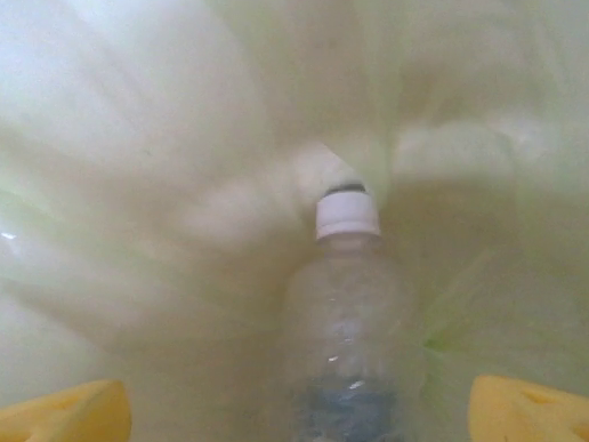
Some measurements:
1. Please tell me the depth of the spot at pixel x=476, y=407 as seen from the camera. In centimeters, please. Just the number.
8.8
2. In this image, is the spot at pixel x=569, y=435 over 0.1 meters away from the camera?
nope
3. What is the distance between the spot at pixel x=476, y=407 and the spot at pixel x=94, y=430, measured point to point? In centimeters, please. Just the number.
7.2
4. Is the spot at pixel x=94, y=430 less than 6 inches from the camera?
yep
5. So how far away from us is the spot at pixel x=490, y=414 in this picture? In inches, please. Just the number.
3.2
